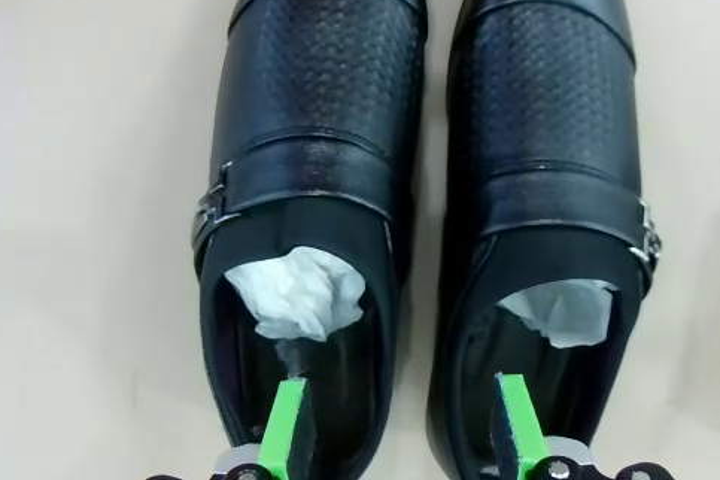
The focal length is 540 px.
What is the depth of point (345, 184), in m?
0.168
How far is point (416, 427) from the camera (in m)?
0.281
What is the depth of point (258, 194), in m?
0.168
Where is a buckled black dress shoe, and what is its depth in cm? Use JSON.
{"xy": [543, 188], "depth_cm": 17.4}
